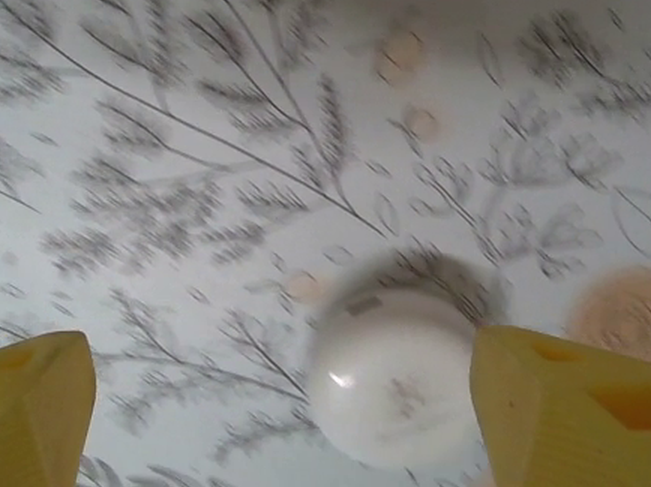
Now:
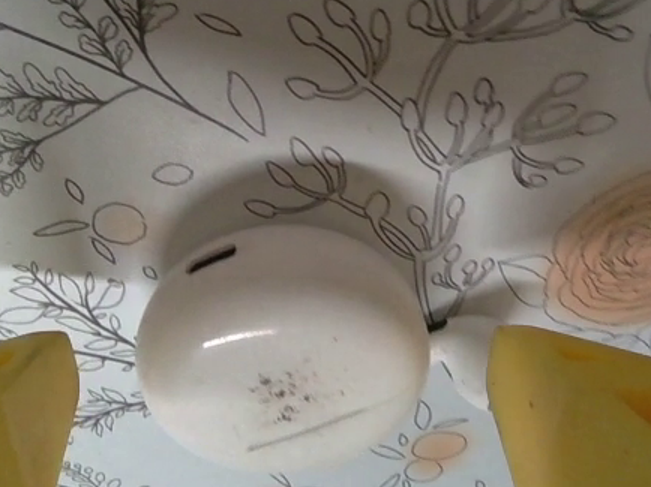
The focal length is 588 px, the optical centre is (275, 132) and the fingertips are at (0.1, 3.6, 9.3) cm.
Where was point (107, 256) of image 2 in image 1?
[287, 309]
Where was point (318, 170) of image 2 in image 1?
[424, 258]
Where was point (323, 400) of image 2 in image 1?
[430, 403]
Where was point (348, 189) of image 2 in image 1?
[441, 272]
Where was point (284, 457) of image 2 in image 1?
[400, 450]
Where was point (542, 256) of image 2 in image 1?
[559, 327]
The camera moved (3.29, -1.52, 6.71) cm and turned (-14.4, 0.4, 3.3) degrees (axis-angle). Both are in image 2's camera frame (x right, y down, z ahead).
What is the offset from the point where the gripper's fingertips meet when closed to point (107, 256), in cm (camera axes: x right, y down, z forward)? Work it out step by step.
Same point in image 1: (287, 309)
Lens distortion: small
Corrected for the turn = (287, 309) rotated by (14.4, -0.4, -3.3) degrees = (288, 155)
Parallax in x = 288 − 107 = 181 px
Pixels from centre = 288 − 275 = 13 px
Depth = (focal length × move right − pixels from centre × move ahead) ÷ parallax = (588 × 3.29 − 13 × 6.71) ÷ 181 = (1934.52 − 87.23) ÷ 181 = 1847.29 ÷ 181 = 10.2 cm
Right of the camera = (x − centre x) × depth ÷ focal length = (107 − 275) × 10.2 ÷ 588 = -2.9 cm
Down from the camera = (y − centre y) × depth ÷ focal length = (256 − 132) × 10.2 ÷ 588 = 2.2 cm
Offset = (right, down, depth) − fingertips = (-2.9, 2.2, 10.2) − (0.1, 3.6, 9.3) = (-3.0, -1.4, 0.9) cm
Between the fingers? maybe
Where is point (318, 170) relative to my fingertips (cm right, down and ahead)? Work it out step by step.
Same point in image 1: (424, 258)
Lens distortion: small
Corrected for the turn = (424, 258) rotated by (14.4, -0.4, -3.3) degrees = (419, 100)
Parallax in x = 419 − 318 = 101 px
Pixels from centre = 419 − 275 = 144 px
Depth = (focal length × move right − pixels from centre × move ahead) ÷ parallax = (588 × 3.29 − 144 × 6.71) ÷ 101 = (1934.52 − 966.24) ÷ 101 = 968.28 ÷ 101 = 9.6 cm
Right of the camera = (x − centre x) × depth ÷ focal length = (318 − 275) × 9.6 ÷ 588 = 0.7 cm
Down from the camera = (y − centre y) × depth ÷ focal length = (170 − 132) × 9.6 ÷ 588 = 0.6 cm
Offset = (right, down, depth) − fingertips = (0.7, 0.6, 9.6) − (0.1, 3.6, 9.3) = (0.6, -3.0, 0.3) cm
Between the fingers? no
